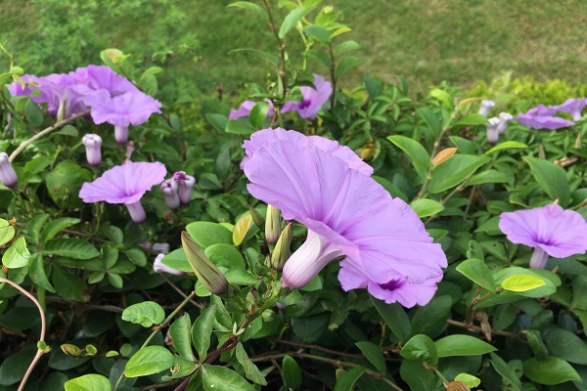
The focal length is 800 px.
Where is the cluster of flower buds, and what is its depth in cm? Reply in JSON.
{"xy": [178, 190], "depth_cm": 49.3}
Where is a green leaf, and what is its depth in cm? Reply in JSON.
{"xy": [455, 171], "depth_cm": 48.3}
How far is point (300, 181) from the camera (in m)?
0.345
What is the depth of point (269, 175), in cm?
33.2
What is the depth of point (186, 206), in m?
0.510
